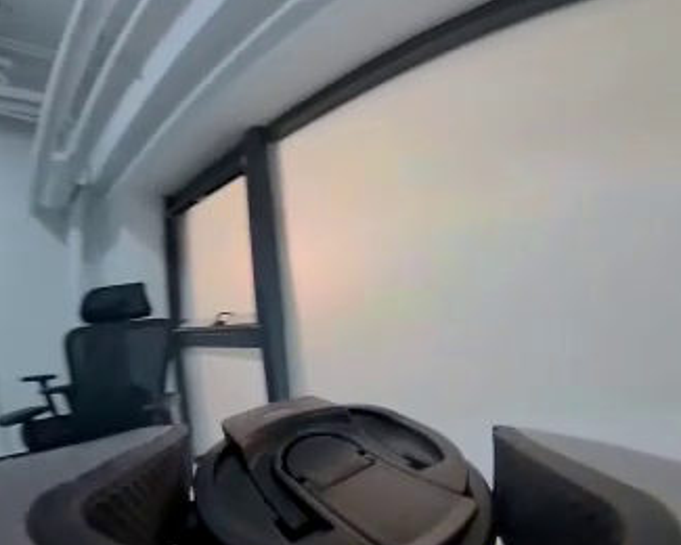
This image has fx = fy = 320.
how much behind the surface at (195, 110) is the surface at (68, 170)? The extra depth of the surface at (68, 170) over the surface at (195, 110) is 50.8 cm.
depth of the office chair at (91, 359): The scene depth at the office chair at (91, 359) is 123.1 cm.
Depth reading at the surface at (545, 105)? The surface at (545, 105) lies at roughly 75.1 cm from the camera.
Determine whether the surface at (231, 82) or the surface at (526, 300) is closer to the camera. From the camera's viewpoint, the closer of the surface at (231, 82) and the surface at (526, 300) is the surface at (526, 300).
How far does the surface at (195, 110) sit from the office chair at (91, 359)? Taking depth into account, the office chair at (91, 359) and the surface at (195, 110) are 124.3 cm apart.
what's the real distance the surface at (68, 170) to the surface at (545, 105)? The segment joining the surface at (68, 170) and the surface at (545, 105) has a length of 265.2 cm.
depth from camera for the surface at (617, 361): The distance from the camera to the surface at (617, 361) comes out to 64.3 cm.
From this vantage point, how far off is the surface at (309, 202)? The z-distance from the camera to the surface at (309, 202) is 130.2 cm.
